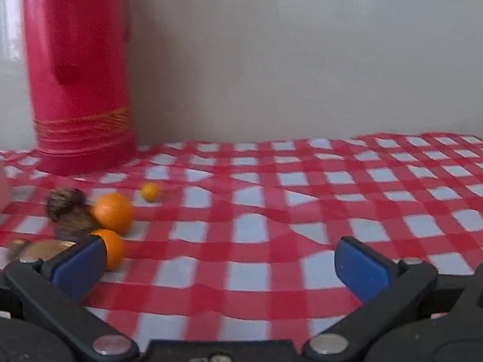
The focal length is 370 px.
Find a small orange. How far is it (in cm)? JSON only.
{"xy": [114, 213], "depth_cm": 31.1}
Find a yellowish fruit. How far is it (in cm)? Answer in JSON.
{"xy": [150, 191], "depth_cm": 38.0}
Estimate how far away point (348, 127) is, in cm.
57.4
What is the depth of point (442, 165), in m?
0.43
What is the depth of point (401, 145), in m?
0.51
